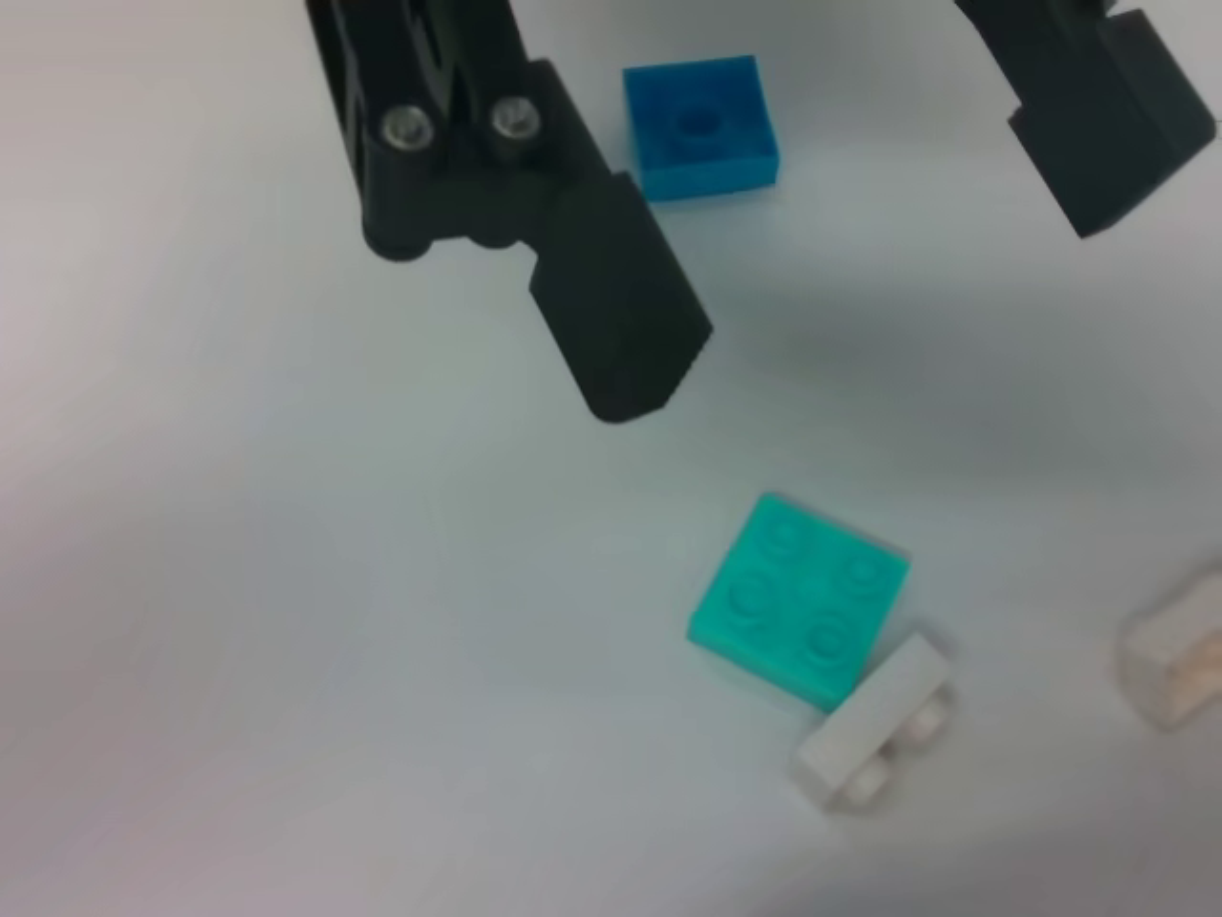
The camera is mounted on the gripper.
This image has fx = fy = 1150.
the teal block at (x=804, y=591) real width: 3.1 cm.
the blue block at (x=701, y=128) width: 3.1 cm.
